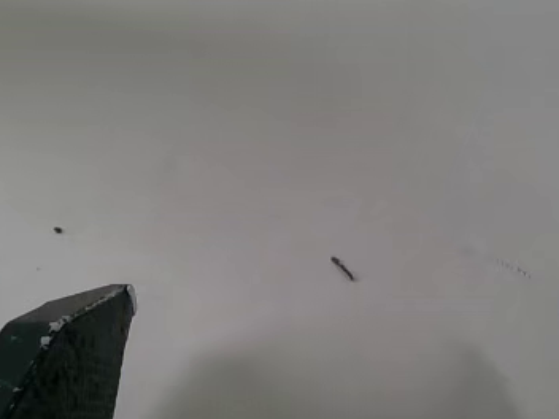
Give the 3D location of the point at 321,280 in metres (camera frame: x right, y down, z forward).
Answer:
(0.009, 0.015, 0.130)

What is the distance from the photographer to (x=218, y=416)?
10.7cm

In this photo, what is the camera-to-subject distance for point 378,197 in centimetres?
14.6

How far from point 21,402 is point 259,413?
0.053 meters

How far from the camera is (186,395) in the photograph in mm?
109

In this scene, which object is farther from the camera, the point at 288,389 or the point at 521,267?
the point at 521,267

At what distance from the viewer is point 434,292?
131mm

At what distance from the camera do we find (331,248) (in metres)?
0.136

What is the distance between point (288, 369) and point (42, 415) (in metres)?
0.056

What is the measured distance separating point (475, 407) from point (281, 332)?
0.039 metres

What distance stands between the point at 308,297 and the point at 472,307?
3.5cm

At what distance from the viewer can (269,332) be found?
120 millimetres

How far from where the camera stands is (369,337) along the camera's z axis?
4.81 inches

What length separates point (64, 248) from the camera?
5.06 inches

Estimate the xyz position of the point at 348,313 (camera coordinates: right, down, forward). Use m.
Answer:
(0.014, 0.021, 0.125)

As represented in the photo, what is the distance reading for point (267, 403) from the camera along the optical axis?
0.361 ft

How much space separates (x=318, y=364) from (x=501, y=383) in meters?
0.036

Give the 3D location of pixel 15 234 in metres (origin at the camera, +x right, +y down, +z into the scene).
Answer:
(-0.055, 0.005, 0.130)

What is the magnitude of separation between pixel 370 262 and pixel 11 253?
74 millimetres
